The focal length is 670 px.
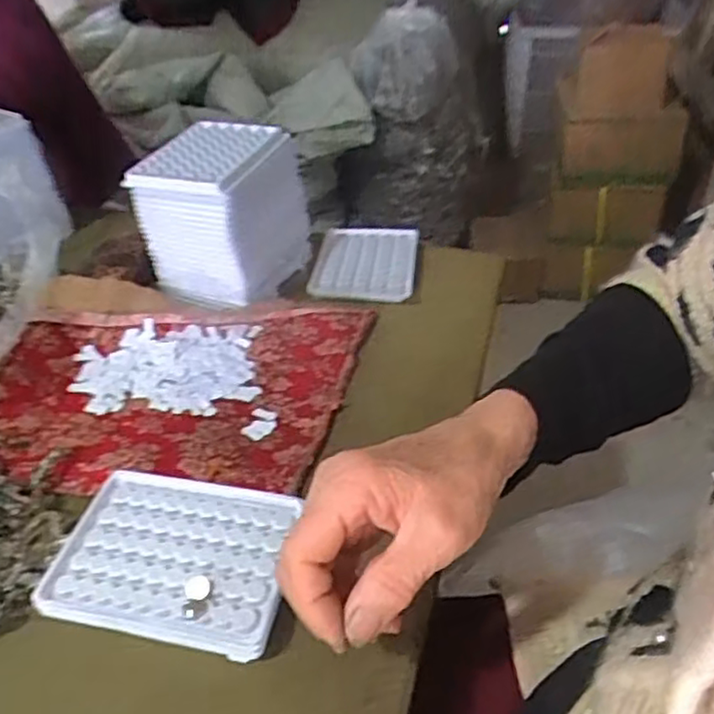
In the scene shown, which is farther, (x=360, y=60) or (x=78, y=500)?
(x=360, y=60)

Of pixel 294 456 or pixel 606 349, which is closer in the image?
pixel 606 349

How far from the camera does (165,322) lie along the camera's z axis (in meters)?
0.567

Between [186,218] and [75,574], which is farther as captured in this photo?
[186,218]

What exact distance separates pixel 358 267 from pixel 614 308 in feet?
0.998

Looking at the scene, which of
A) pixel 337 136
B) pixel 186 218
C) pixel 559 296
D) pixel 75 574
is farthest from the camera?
pixel 559 296

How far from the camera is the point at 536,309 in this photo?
1.872 m

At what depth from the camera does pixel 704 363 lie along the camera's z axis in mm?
391

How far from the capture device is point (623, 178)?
70.92 inches

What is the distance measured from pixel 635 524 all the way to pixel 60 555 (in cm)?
78.1

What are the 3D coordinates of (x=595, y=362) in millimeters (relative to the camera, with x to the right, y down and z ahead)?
(139, 3, 392)

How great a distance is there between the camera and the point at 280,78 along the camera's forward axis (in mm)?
1940

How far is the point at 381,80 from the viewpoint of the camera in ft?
5.559

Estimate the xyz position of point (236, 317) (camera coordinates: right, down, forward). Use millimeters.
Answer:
(-104, -34, 581)

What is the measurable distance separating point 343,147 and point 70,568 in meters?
1.485

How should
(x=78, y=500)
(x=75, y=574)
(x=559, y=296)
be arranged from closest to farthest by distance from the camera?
1. (x=75, y=574)
2. (x=78, y=500)
3. (x=559, y=296)

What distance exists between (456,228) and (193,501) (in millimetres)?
1694

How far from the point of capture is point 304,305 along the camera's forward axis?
60.2 cm

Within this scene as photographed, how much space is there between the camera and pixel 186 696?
13.36 inches

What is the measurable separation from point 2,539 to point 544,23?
8.968ft

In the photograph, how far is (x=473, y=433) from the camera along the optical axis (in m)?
0.314

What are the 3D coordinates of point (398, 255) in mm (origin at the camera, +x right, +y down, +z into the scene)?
(41, -100, 668)

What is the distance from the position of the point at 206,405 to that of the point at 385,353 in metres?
0.172
